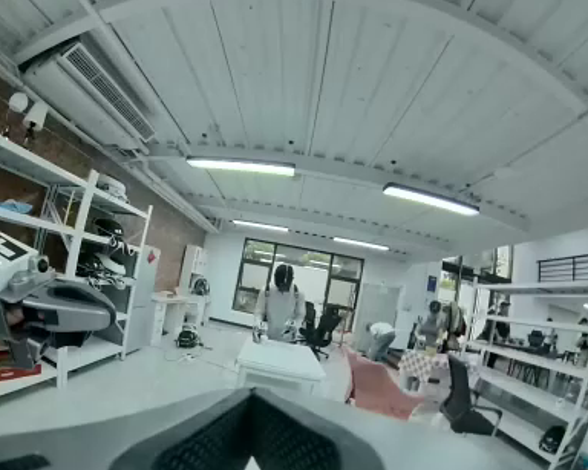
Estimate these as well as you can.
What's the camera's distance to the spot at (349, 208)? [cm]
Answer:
Looks like 413.7 centimetres.
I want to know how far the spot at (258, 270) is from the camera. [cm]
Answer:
545.0 centimetres.
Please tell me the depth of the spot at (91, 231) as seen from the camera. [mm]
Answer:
2111 millimetres.
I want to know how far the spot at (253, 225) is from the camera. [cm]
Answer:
That's 512.3 centimetres.
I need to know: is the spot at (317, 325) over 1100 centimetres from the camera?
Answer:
no
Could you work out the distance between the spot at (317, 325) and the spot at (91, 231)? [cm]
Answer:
Estimated: 432.3 centimetres.
